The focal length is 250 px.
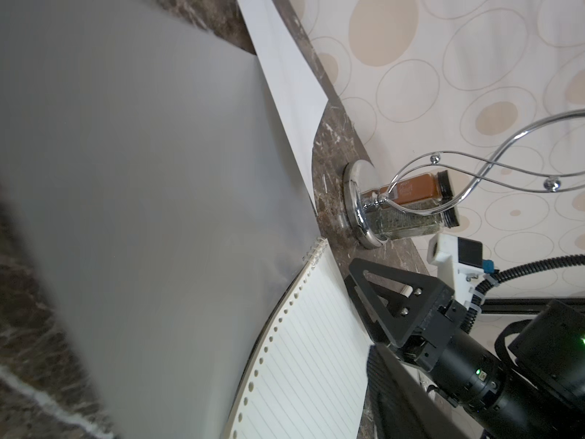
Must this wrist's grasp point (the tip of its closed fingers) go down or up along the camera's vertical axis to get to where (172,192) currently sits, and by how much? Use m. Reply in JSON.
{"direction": "up", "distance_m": 0.068}

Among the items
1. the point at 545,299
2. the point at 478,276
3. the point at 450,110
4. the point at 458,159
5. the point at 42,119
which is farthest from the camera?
the point at 545,299

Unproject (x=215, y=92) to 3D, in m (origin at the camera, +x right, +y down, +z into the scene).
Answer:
(-0.072, -0.109, 0.225)

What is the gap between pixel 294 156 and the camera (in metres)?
0.30

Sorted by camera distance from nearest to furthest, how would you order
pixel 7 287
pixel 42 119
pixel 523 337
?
pixel 7 287 < pixel 42 119 < pixel 523 337

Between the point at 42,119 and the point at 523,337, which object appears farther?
the point at 523,337

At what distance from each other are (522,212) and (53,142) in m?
0.75

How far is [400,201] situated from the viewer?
0.41 metres

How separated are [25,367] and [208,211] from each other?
0.402 feet

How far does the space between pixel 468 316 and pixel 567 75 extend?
385 mm

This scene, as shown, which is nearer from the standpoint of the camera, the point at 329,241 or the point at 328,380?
the point at 328,380

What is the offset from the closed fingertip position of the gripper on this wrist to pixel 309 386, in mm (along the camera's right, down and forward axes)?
(18, 103, 145)

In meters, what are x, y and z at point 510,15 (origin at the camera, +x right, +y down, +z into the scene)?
(0.304, -0.267, 0.349)

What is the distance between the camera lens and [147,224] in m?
0.16

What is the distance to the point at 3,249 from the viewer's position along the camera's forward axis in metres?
0.11

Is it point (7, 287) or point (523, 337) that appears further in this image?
point (523, 337)

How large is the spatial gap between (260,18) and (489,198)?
0.56 meters

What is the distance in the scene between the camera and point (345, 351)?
0.30 m

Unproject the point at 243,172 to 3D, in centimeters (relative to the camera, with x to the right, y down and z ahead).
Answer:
(-4.7, -4.2, 23.2)

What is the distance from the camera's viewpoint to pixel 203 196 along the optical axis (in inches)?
7.62

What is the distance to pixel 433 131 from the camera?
0.48m

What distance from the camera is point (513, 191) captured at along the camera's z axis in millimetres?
513

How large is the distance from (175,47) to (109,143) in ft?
0.34

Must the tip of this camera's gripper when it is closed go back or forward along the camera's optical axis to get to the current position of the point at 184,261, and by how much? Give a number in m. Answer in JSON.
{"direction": "forward", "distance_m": 0.075}

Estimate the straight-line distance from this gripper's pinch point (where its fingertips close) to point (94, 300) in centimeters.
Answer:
11.0

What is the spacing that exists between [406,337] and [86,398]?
21.6cm

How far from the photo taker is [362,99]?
0.48 meters
